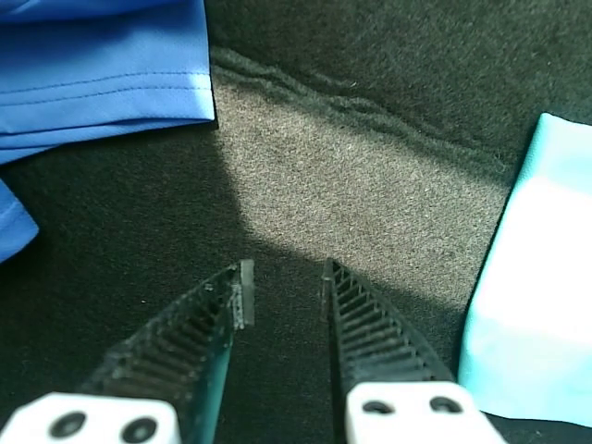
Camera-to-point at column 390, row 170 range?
Along the camera's viewing axis, the point at column 390, row 170 is 18.5 cm out.
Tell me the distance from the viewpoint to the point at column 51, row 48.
The point at column 51, row 48 appears at a camera distance of 17.3 cm.
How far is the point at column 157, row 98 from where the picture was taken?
The point at column 157, row 98 is at a depth of 17.8 cm.
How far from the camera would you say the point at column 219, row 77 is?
The camera is separated from the point at column 219, row 77 by 17.7 cm.
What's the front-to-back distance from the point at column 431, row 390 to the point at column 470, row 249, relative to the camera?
Depth-wise, the point at column 470, row 249 exceeds the point at column 431, row 390 by 11.3 cm.
